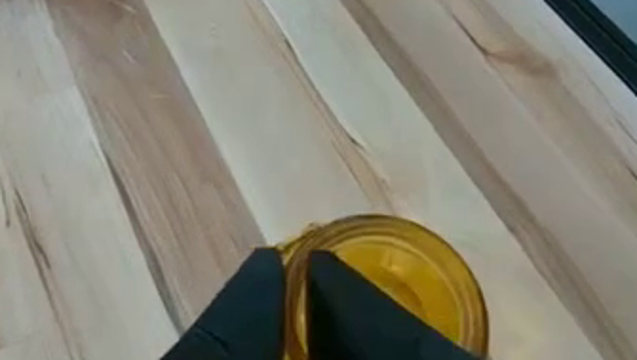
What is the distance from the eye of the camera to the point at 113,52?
271 mm

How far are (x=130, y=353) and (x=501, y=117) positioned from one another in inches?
7.16

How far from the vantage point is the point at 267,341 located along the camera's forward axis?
7.0cm

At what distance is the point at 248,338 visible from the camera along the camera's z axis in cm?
7.1

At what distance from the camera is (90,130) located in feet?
0.817

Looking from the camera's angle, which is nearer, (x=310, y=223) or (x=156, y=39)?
(x=310, y=223)

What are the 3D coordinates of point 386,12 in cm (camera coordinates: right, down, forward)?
(3.2, -8.1, 30.3)

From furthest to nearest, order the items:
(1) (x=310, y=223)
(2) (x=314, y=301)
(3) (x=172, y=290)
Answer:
1. (1) (x=310, y=223)
2. (3) (x=172, y=290)
3. (2) (x=314, y=301)

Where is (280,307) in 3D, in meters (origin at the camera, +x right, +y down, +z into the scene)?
(-0.005, 0.017, 0.081)

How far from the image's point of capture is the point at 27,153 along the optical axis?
0.239 meters

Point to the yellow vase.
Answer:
(394, 290)

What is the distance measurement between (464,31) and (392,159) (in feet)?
0.278

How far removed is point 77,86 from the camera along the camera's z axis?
25.9 cm

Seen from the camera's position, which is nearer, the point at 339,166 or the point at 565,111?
the point at 339,166

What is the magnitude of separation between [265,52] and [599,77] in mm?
153

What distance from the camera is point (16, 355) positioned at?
7.86 inches

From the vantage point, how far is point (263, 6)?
296mm
